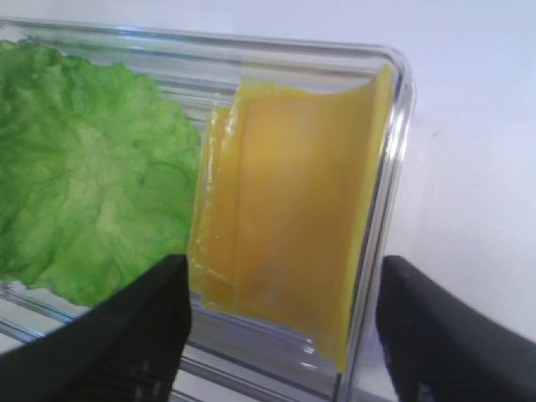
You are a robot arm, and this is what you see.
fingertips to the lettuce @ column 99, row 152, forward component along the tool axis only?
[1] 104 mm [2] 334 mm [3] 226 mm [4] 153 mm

1

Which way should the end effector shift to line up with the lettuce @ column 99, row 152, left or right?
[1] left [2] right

1

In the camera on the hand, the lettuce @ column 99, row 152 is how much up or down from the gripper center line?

up by 11 mm

